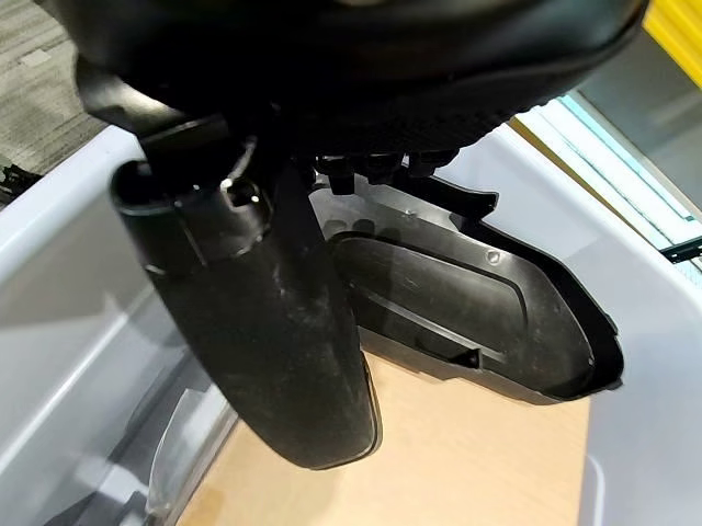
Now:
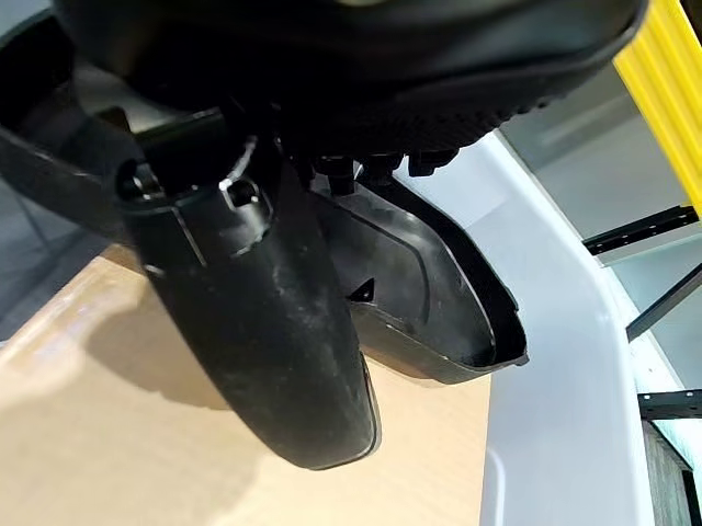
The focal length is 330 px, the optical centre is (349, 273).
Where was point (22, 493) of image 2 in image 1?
[282, 479]
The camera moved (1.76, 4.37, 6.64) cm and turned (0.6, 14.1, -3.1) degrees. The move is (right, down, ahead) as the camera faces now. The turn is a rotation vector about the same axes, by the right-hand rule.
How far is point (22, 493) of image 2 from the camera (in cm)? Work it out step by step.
In image 1: (282, 479)
Lens distortion: too large to triangulate
Depth by eye ≈ 10.5 cm
